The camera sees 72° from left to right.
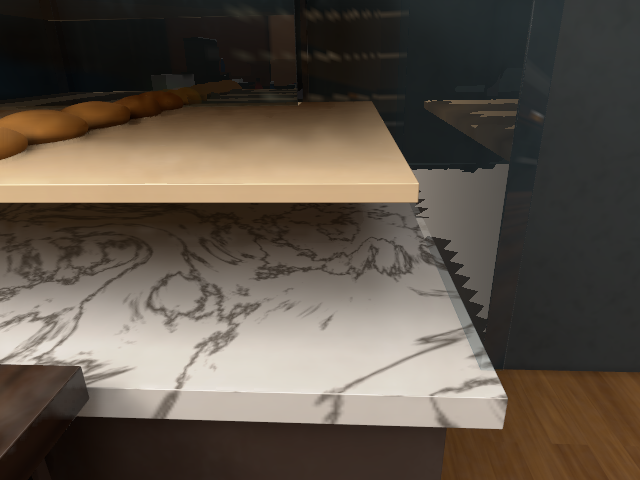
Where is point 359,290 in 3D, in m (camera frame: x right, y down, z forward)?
(0.070, 0.090, 0.790)

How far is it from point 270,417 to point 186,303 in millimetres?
279

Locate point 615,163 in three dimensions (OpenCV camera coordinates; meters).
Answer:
(1.144, -0.296, 1.716)

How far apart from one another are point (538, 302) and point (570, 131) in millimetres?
742

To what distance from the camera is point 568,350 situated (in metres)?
2.042

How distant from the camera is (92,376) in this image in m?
0.585

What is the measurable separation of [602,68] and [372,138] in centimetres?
127.2

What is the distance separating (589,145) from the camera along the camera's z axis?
5.565ft

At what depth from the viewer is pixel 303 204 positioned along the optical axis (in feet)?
4.168

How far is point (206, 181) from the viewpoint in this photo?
0.548m

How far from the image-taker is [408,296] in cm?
76.7

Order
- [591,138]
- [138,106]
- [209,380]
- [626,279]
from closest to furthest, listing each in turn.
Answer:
[209,380]
[138,106]
[591,138]
[626,279]

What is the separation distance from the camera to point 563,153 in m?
1.713

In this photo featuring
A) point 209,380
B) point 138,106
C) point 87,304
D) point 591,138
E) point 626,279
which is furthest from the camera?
point 626,279

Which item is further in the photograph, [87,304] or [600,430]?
[600,430]

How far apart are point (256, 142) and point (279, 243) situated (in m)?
0.269

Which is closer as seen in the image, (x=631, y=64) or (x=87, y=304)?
(x=87, y=304)

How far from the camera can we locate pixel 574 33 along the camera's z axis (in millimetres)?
1557

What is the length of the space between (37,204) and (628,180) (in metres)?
2.096

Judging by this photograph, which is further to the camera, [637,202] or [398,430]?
[637,202]

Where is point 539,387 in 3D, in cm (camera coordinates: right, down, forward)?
(98.2, 66.0, 198.2)

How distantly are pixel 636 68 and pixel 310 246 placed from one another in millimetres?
1447

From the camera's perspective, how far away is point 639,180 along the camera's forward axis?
1.734 metres
